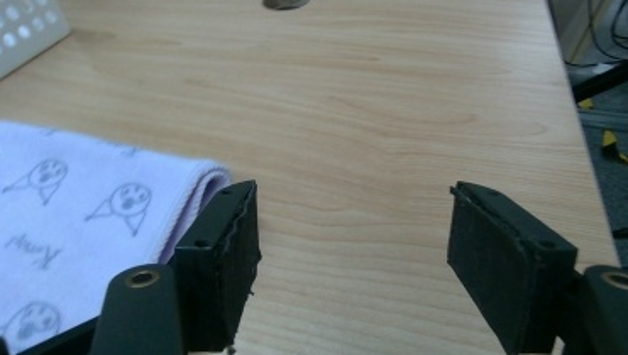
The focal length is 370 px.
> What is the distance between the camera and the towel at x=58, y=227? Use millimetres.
165 millimetres
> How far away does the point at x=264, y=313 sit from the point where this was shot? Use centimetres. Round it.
16 centimetres
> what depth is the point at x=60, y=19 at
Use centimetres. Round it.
34 centimetres
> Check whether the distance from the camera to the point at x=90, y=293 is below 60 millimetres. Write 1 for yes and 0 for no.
0
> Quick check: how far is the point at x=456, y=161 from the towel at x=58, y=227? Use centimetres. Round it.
20 centimetres
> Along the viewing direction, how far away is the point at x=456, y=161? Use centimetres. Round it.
21 centimetres
